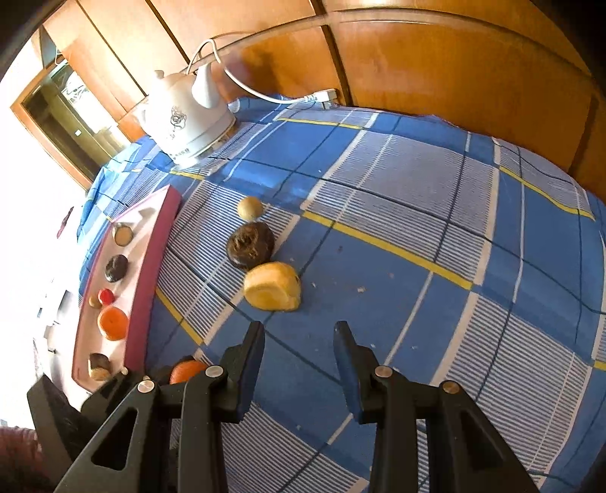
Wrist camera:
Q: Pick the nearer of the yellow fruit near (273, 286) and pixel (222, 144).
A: yellow fruit near (273, 286)
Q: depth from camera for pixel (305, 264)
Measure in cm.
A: 19.6
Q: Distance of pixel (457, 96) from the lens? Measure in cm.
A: 19.1
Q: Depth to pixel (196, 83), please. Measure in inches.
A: 10.1
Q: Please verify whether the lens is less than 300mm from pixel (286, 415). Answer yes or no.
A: Yes
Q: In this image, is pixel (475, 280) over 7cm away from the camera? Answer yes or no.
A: Yes
